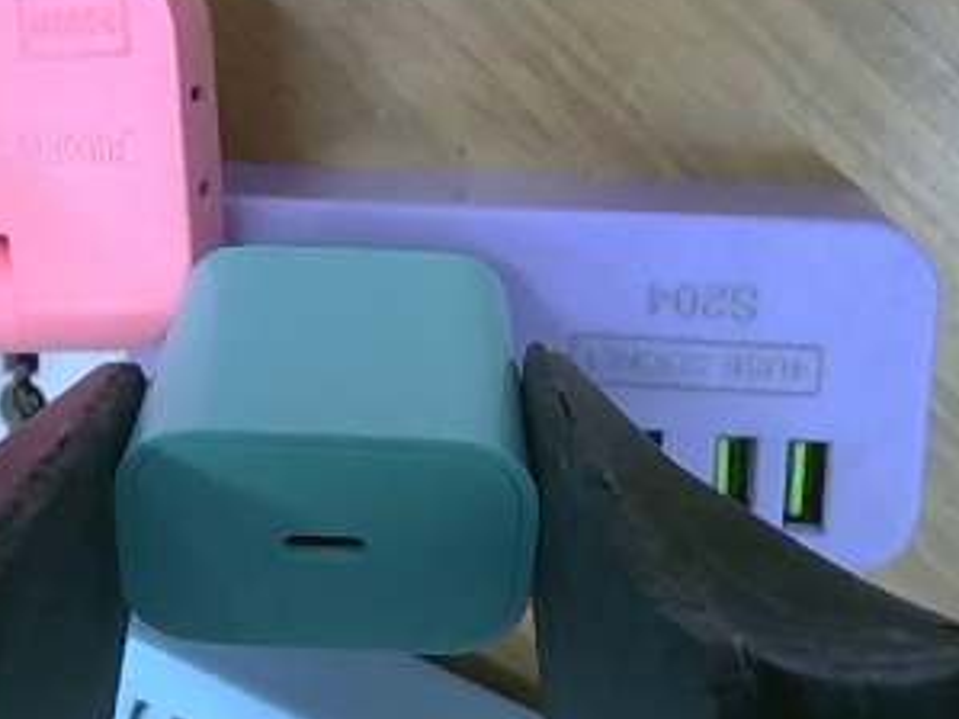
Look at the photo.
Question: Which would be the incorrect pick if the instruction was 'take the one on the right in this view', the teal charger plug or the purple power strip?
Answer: the teal charger plug

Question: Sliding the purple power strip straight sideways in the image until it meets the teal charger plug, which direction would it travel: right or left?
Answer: left

